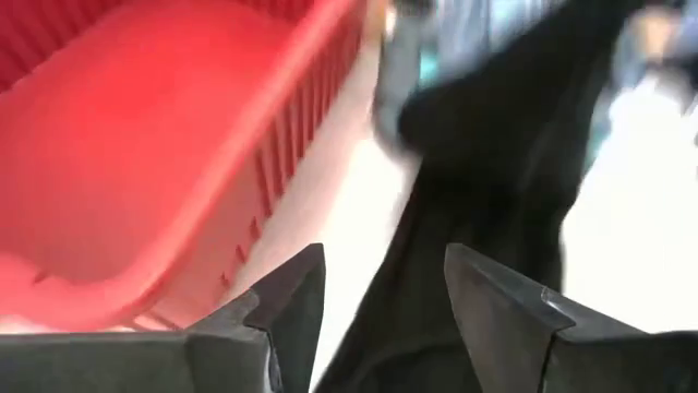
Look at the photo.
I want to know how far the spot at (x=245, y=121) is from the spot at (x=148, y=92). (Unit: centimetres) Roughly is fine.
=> ~30 centimetres
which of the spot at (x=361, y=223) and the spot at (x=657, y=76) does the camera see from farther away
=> It would be the spot at (x=657, y=76).
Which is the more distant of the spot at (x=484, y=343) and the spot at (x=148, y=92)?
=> the spot at (x=148, y=92)
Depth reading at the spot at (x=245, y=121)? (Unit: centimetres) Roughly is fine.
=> Somewhere near 26 centimetres.
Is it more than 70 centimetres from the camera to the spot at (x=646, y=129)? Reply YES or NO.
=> NO
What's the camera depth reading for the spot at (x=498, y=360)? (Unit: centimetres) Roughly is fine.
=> Estimated at 8 centimetres.
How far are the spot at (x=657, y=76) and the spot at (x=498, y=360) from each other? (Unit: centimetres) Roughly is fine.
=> I get 73 centimetres.
